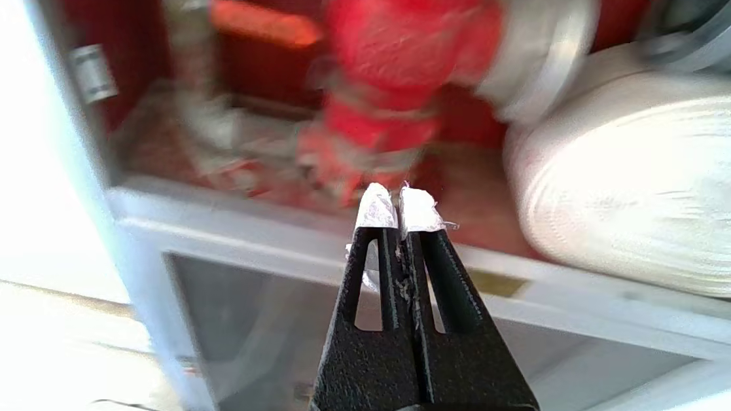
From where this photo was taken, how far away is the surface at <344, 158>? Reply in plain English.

Looking through the camera, the surface at <344, 158> is about 34.5 cm away.

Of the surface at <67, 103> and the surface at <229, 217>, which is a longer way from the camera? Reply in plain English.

Ranking the surface at <67, 103> and the surface at <229, 217> by depth, the farther comes out as the surface at <229, 217>.

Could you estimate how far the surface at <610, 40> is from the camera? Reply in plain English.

The camera depth at the surface at <610, 40> is 33.9 cm.

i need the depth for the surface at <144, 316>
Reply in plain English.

The surface at <144, 316> sits 52.1 cm from the camera.

